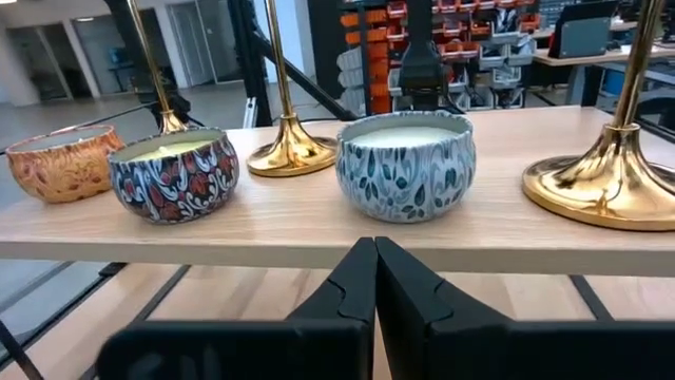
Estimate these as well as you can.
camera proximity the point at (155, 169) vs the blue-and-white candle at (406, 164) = blue-and-white candle at (406, 164)
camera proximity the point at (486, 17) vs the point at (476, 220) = point at (476, 220)
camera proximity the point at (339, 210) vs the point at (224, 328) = point at (224, 328)
